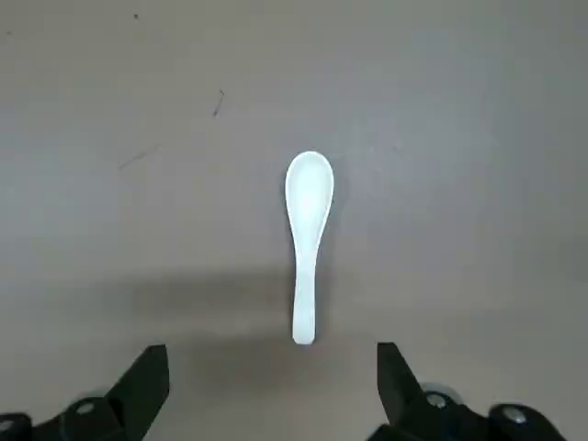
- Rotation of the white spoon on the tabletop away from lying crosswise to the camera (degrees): 90
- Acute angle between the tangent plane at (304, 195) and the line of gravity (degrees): 86
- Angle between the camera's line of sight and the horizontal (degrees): 89
